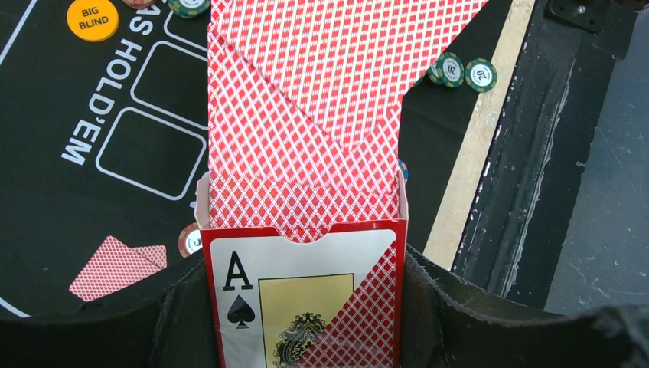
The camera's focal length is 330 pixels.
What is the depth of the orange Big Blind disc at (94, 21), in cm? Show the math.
True span ≈ 5.2 cm
Endpoints: (66, 21), (119, 21)
Span in pixels = 119 - 66 = 53 px
Depth = focal length × true span / span in pixels = 330 × 5.2 / 53 = 32.4 cm
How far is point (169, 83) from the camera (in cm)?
34.1
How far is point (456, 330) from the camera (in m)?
0.07
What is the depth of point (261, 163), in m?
0.11
